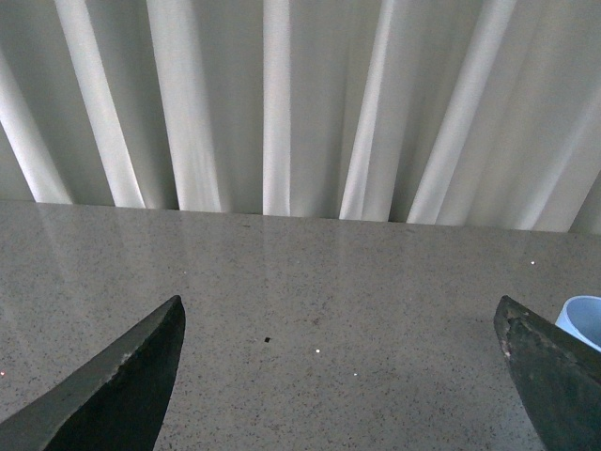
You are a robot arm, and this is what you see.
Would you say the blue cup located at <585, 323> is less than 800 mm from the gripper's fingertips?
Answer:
Yes.
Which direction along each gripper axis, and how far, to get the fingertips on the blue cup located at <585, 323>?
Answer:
Right: 271 mm, down: 191 mm, forward: 192 mm.
